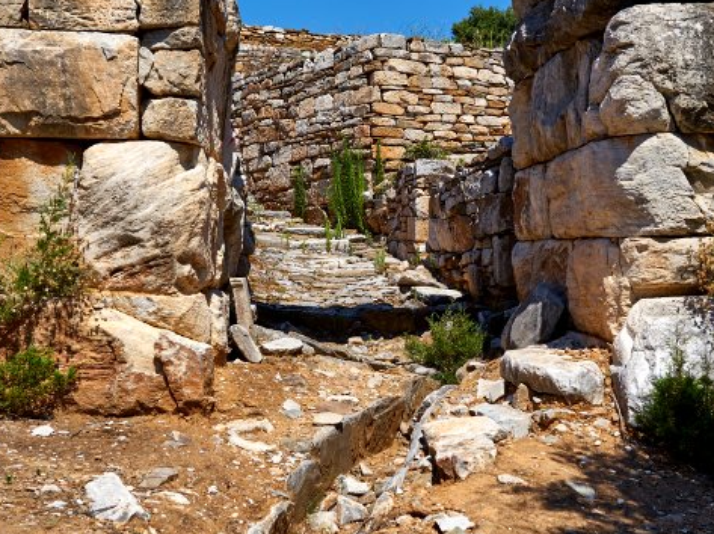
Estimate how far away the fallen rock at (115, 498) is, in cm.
313.3
